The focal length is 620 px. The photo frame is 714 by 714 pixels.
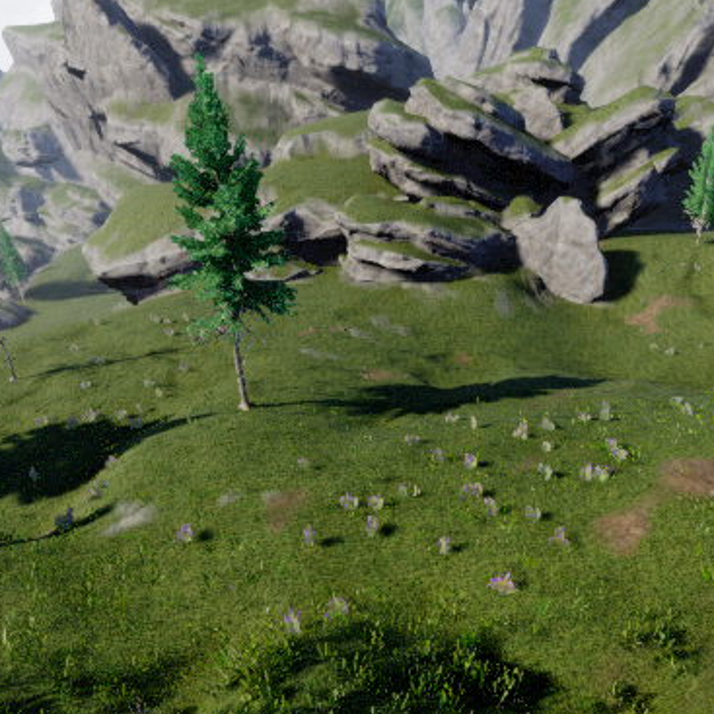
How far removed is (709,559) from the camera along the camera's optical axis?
1573 cm

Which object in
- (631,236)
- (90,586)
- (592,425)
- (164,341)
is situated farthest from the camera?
(631,236)

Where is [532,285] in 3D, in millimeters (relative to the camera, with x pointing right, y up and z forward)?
(15611, 6351, 53478)

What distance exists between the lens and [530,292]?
52.6 metres

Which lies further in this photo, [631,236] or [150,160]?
[150,160]

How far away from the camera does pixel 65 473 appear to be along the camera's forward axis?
95.8 feet

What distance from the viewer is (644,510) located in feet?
59.7

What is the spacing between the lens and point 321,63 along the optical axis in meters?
71.6

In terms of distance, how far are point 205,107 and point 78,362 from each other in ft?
69.8

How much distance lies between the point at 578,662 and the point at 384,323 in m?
33.0

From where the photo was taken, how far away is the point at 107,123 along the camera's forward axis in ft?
252

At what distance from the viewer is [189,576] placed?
19.1 meters

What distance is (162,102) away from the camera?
74.7m

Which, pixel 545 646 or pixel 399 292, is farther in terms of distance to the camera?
pixel 399 292

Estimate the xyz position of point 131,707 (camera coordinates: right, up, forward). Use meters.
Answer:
(-5.20, -8.24, 15.16)

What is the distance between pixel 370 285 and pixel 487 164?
16026 mm

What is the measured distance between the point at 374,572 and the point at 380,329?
90.3 ft

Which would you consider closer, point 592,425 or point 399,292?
point 592,425

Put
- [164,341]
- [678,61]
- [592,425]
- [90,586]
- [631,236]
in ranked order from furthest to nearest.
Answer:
[678,61], [631,236], [164,341], [592,425], [90,586]

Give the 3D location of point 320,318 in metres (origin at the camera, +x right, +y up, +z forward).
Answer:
(-2.42, 2.83, 45.78)

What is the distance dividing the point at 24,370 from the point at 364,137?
4038 cm

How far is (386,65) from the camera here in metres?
71.8

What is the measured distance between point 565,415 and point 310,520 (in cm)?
1436
